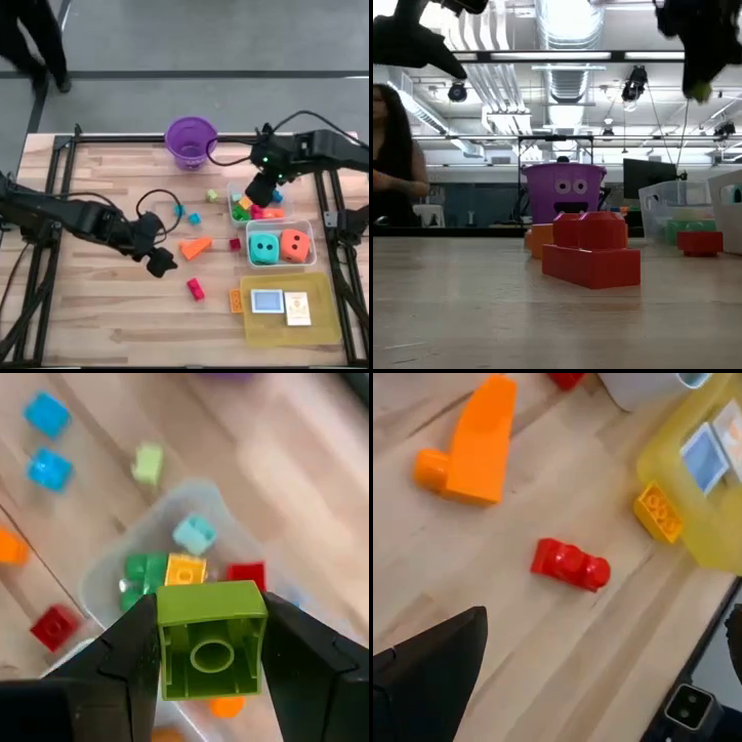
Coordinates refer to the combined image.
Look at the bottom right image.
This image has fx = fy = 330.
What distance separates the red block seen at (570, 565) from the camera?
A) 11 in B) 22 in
A)
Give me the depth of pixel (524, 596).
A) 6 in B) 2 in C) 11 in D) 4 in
C)
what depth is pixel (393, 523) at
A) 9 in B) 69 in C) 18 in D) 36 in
A)
